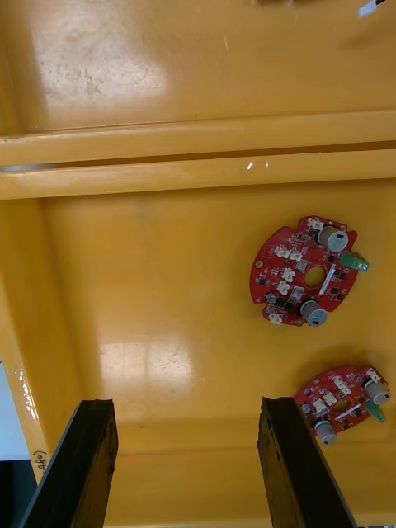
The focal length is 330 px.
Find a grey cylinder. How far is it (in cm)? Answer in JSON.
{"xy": [333, 239], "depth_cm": 22.8}
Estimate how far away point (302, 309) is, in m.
0.262
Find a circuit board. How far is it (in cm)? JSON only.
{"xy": [278, 274], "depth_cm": 24.9}
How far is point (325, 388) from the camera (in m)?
0.284
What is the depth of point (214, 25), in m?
0.208
